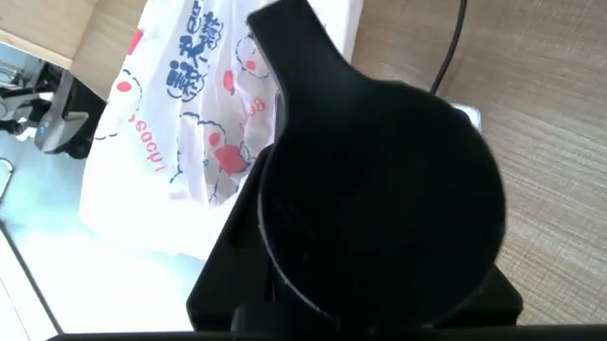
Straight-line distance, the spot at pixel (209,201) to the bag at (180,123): 97mm.
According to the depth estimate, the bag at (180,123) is 360mm from the camera.
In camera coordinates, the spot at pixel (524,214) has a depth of 229mm.
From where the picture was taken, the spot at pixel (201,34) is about 345mm away.
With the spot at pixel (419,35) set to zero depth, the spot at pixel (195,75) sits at 70mm.
